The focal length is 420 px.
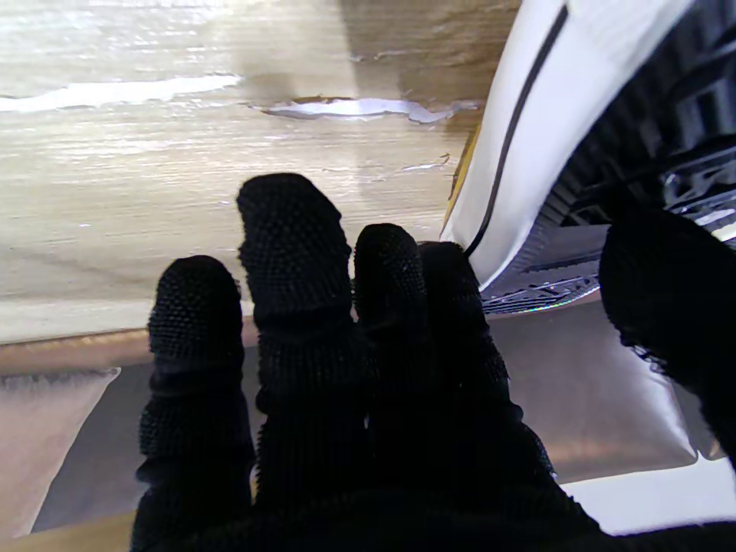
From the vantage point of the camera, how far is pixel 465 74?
11.7 cm

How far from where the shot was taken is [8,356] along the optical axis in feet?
1.511

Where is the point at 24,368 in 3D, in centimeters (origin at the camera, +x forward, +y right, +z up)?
(46.3, -36.7, -9.9)

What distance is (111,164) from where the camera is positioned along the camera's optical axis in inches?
5.63

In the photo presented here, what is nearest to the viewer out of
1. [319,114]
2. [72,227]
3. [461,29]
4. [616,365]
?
[461,29]

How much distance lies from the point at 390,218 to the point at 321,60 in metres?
0.121

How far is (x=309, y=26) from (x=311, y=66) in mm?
13

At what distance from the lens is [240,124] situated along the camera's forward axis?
0.129 meters

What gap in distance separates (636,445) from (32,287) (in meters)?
0.553

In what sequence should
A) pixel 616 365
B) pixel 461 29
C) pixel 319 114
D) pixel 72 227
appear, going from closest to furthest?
pixel 461 29 < pixel 319 114 < pixel 72 227 < pixel 616 365

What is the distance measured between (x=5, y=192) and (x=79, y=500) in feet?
1.355

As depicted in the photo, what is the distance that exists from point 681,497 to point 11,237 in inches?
23.37

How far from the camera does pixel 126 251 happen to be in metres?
0.225

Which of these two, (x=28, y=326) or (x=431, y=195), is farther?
(x=28, y=326)

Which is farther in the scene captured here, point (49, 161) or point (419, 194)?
point (419, 194)

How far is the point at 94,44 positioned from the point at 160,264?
17.5 cm

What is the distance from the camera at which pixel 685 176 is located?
79 mm

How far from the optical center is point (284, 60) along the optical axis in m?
0.105

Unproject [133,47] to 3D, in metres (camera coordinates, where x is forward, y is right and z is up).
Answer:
(0.097, -0.054, 0.052)

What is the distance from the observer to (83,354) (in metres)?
0.470

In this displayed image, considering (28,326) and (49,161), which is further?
(28,326)

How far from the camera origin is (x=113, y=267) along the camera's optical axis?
0.811 feet

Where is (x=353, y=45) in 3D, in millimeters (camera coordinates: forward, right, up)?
(103, -3, 57)
